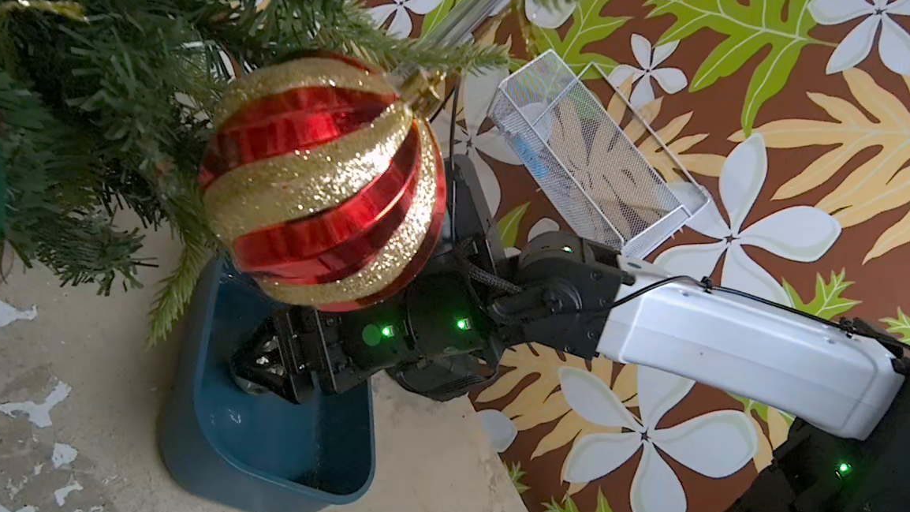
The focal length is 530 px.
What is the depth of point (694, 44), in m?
0.718
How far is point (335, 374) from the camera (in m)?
0.379
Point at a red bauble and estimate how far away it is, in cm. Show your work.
Location: (323, 181)
Endpoints: (209, 215), (439, 153)
Size in pixels = sqrt((439 - 209)^2 + (215 - 153)^2) = 238 px
Physical size: about 7.0 cm
Depth = focal length * physical size / size in pixels = 530 * 7.0 / 238 = 15.6 cm
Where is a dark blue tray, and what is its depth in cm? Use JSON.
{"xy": [276, 457], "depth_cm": 45.3}
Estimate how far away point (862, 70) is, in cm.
63.6
